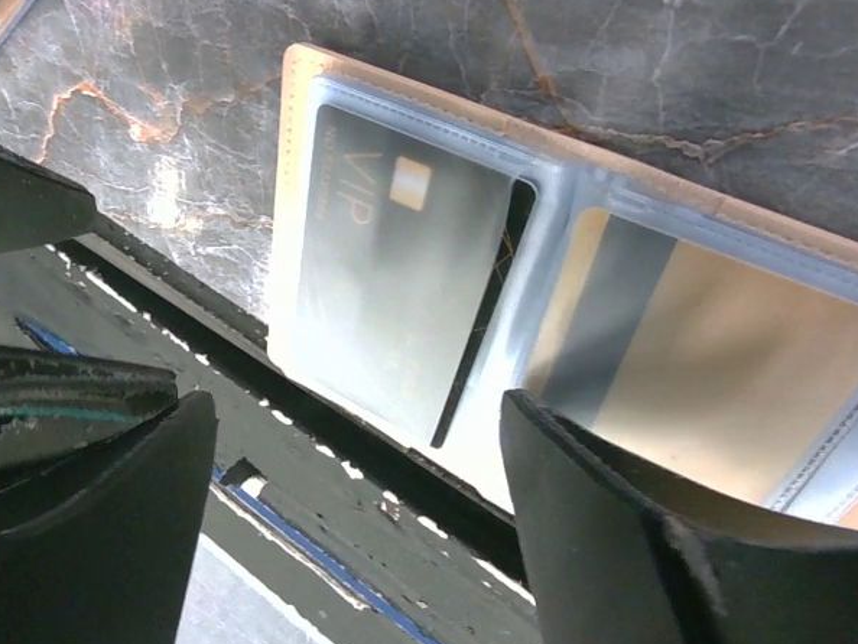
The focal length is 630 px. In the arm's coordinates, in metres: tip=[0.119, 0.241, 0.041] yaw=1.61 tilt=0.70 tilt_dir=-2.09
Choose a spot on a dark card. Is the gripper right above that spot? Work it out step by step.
Dark card: at (390, 286)
Going straight down, the gripper lands at: (415, 354)
Gap right in the image ≈ -0.008 m
Gap up in the image ≈ 0.018 m
Image right, in the arm's axes = (cos(yaw), sin(yaw)) = (cos(1.61), sin(1.61)) = (-0.039, 0.999)
Image up, in the arm's axes = (-sin(yaw), cos(yaw)) = (-0.999, -0.039)
Move = gap right × image right + gap up × image up = -0.008 × (-0.039, 0.999) + 0.018 × (-0.999, -0.039) = (-0.018, -0.009) m
New position = tip + move = (0.119, 0.241) + (-0.018, -0.009) = (0.101, 0.232) m
Length of the move = √((-0.018)² + (-0.009)²) = 0.02012 m
Lined up (within 0.02 m)? 0.02012 ≥ 0.02, so no
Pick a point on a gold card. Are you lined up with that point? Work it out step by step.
Gold card: at (735, 374)
Going straight down, the gripper lands at: (415, 354)
Gap right in the image ≈ 0.072 m
Gap up in the image ≈ 0.019 m, ignoring height (the point only appears below the landing spot because of the viewpoint)
Image right, in the arm's axes = (cos(yaw), sin(yaw)) = (cos(1.61), sin(1.61)) = (-0.039, 0.999)
Image up, in the arm's axes = (-sin(yaw), cos(yaw)) = (-0.999, -0.039)
Move = gap right × image right + gap up × image up = 0.072 × (-0.039, 0.999) + 0.019 × (-0.999, -0.039) = (-0.022, 0.071) m
New position = tip + move = (0.119, 0.241) + (-0.022, 0.071) = (0.097, 0.312) m
Length of the move = √((-0.022)² + 0.071²) = 0.074 m
Lined up (within 0.02 m)? 0.074 ≥ 0.02, so no
